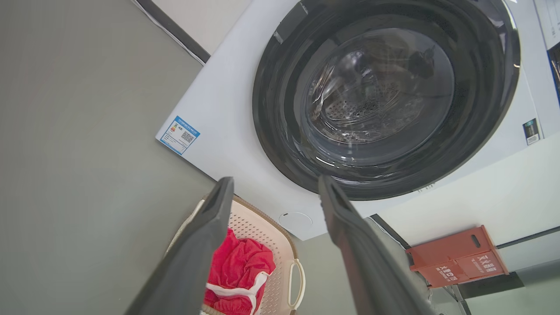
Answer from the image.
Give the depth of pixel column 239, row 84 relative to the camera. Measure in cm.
44.0 centimeters
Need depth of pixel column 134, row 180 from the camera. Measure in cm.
48.6 centimeters
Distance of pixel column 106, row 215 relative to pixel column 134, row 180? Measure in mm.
95 millimeters
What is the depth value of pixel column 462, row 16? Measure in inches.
12.6 inches
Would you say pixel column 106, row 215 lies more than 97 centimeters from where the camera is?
no
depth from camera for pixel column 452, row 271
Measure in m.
1.282 meters
